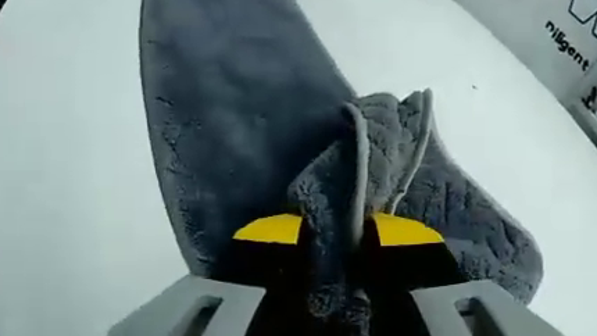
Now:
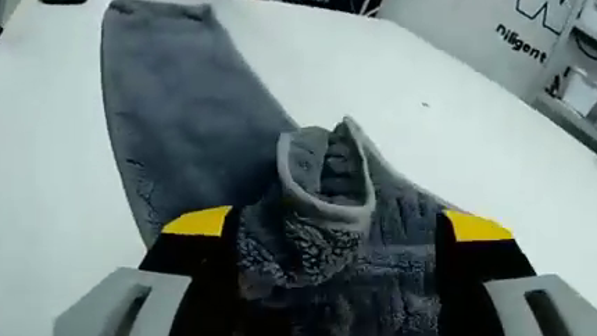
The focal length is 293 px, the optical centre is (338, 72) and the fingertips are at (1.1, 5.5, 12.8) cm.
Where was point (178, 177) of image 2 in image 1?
[210, 120]
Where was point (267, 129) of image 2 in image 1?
[315, 82]
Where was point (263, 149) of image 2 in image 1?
[311, 107]
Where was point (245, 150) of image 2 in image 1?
[289, 102]
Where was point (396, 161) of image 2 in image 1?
[448, 143]
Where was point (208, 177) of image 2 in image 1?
[244, 124]
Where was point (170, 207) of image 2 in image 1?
[196, 156]
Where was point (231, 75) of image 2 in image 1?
[282, 19]
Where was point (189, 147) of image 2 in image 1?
[229, 89]
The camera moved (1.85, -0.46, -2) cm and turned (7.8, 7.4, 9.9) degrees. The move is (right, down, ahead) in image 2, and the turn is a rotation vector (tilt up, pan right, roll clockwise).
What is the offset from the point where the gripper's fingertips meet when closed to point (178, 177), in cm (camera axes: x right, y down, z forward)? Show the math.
In image 1: (210, 120)
Lens distortion: too large to triangulate
Depth by eye ≈ 15.8 cm
Right of the camera ≈ -10.2 cm
Down from the camera ≈ 6.6 cm
From the fingertips = (right, down, depth) - fingertips = (-10.2, 6.6, 15.8) - (1.1, 5.5, 12.8) = (-11.3, 1.1, 3.0) cm
Between the fingers? no
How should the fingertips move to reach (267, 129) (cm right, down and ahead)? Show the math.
In image 1: (315, 82)
Lens distortion: too large to triangulate
Depth by eye ≈ 24.0 cm
Right of the camera ≈ -6.0 cm
Down from the camera ≈ 4.8 cm
From the fingertips = (right, down, depth) - fingertips = (-6.0, 4.8, 24.0) - (1.1, 5.5, 12.8) = (-7.1, -0.7, 11.2) cm
Between the fingers? no
